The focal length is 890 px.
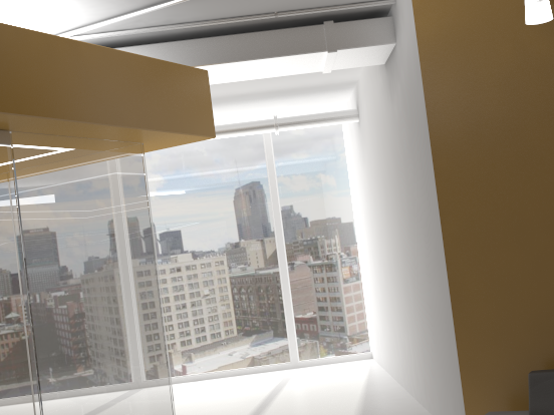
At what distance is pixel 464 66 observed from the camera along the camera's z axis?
26.6 ft

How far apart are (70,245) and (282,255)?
28.4 ft

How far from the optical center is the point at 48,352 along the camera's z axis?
737 centimetres

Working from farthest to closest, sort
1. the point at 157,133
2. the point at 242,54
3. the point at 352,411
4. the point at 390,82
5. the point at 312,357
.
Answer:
the point at 312,357 → the point at 352,411 → the point at 390,82 → the point at 242,54 → the point at 157,133

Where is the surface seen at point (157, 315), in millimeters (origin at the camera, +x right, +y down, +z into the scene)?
(-1168, 1053, 8679)

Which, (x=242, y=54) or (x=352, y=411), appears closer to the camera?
(x=242, y=54)

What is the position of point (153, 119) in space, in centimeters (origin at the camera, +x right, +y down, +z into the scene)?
(-114, -81, 824)

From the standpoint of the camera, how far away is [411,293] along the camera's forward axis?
10478 millimetres

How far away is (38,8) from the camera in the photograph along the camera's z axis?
8185 millimetres

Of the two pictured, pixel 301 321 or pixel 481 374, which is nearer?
pixel 481 374

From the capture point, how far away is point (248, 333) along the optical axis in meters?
16.2

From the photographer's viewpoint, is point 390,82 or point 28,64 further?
point 390,82

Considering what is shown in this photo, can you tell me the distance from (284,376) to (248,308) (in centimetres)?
161

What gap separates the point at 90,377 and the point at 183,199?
8.71 m

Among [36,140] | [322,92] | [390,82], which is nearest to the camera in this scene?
[36,140]

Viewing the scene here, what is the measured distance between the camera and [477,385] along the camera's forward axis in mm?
8050

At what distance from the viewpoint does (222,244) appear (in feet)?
53.4

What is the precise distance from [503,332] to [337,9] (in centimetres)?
371

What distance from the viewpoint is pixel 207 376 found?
633 inches

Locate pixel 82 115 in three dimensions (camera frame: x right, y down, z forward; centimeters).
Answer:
(-160, -76, 741)

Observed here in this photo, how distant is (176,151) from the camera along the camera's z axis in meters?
16.4

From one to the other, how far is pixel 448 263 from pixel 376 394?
4.34 m

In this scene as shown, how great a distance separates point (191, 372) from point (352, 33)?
8.53 metres
